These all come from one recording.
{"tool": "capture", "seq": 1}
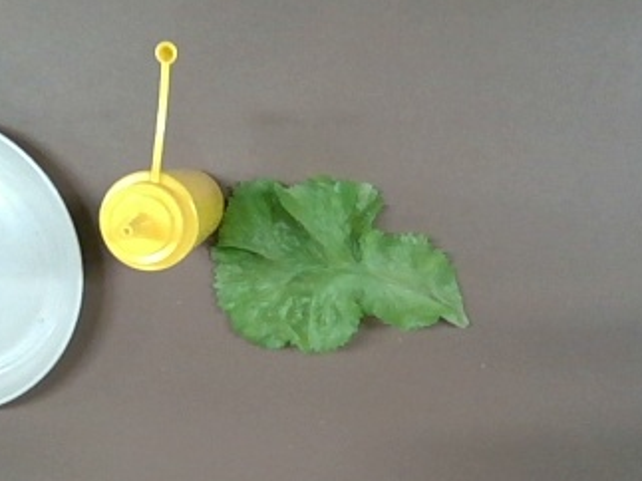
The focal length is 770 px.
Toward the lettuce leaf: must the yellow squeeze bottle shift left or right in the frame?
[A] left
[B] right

B

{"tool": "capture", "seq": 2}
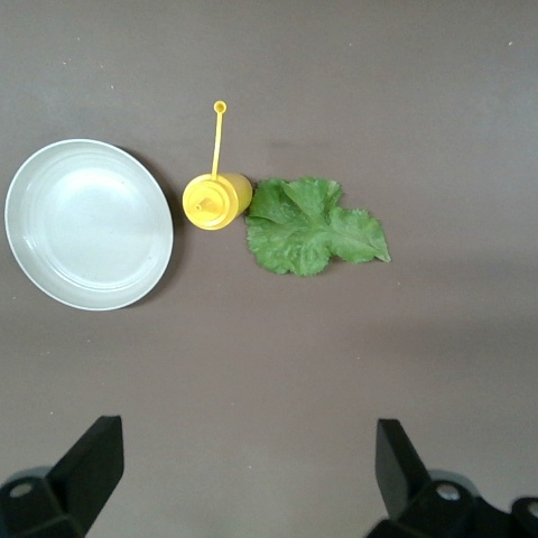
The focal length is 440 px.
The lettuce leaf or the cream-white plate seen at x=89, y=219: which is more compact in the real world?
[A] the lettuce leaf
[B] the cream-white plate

A

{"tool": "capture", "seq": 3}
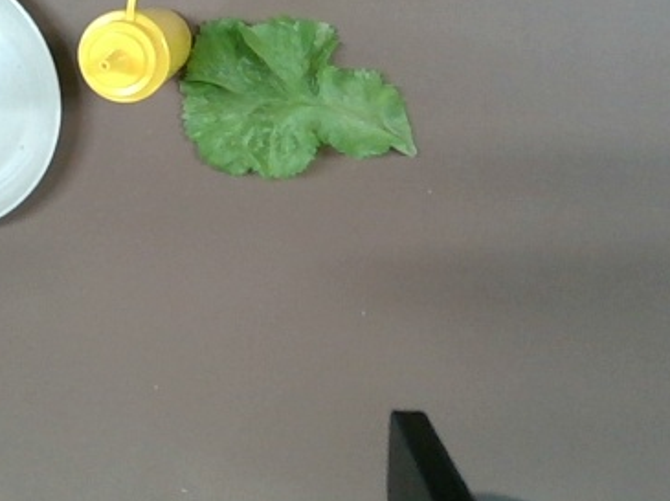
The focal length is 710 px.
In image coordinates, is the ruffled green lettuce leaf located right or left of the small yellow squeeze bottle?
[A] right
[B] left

A

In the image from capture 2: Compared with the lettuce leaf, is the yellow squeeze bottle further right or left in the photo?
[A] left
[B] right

A

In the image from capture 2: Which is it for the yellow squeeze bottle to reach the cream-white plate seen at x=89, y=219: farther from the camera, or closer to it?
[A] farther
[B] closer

A

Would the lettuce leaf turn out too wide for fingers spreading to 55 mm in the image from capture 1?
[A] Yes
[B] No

A

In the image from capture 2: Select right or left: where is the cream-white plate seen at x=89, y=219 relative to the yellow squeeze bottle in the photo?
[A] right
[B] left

B

